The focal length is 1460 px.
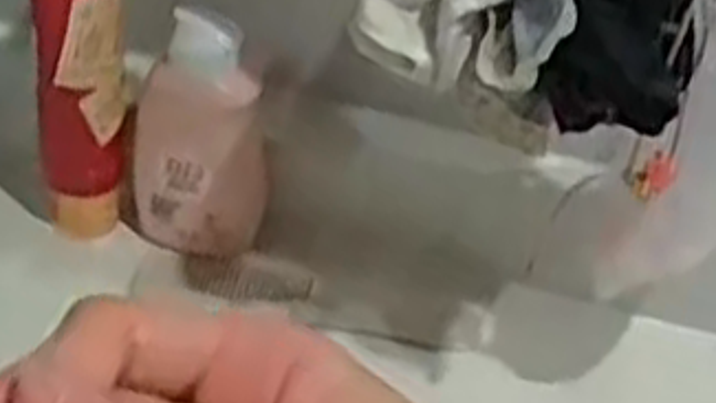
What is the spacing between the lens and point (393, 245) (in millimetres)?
628

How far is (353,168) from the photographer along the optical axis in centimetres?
63.3

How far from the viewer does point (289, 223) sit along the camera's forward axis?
0.634 metres

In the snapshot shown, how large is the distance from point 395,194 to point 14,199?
16.7 centimetres

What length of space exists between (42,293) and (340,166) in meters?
0.135

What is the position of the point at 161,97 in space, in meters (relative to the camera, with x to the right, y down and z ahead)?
(-0.079, -0.042, 0.593)

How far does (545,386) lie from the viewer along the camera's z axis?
23.30 inches

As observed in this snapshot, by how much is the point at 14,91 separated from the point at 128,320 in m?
0.423

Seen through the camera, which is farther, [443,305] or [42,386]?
[443,305]

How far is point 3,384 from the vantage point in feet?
0.764

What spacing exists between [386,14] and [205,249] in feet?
0.680

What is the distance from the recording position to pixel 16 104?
2.186 feet

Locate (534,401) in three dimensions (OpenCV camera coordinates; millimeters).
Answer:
(70, 80, 581)

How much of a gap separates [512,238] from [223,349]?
14.53 inches

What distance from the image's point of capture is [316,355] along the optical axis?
26.5 centimetres

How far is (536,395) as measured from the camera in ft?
1.921

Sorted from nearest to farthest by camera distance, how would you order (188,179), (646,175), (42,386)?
(42,386), (646,175), (188,179)

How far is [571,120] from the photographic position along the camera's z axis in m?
0.452

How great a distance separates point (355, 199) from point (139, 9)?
12.7 centimetres

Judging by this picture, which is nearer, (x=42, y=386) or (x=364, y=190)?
(x=42, y=386)

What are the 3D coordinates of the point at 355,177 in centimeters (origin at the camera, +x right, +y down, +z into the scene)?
(-0.1, -1.1, 63.3)

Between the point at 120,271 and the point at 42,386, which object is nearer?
the point at 42,386

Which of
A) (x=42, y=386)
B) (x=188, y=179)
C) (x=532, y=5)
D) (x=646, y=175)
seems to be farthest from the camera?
(x=188, y=179)
